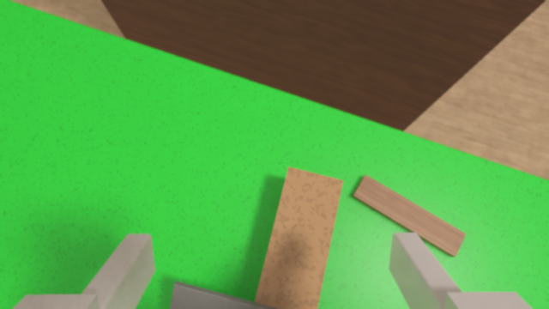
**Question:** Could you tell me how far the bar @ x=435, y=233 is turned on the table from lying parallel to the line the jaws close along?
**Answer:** 32 degrees

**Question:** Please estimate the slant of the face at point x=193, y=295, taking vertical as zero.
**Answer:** 59 degrees

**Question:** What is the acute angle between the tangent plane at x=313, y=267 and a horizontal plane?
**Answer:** 0 degrees

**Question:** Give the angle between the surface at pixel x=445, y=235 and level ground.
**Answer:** 0 degrees

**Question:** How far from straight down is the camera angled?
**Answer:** 16 degrees

